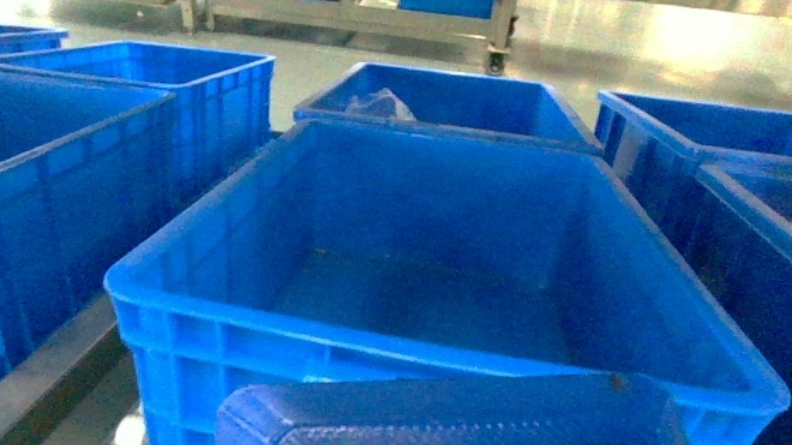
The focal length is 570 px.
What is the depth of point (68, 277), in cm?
51.3
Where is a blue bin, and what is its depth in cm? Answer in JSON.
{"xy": [307, 249], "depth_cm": 67.5}
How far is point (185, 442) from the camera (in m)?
0.316
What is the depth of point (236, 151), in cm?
95.1
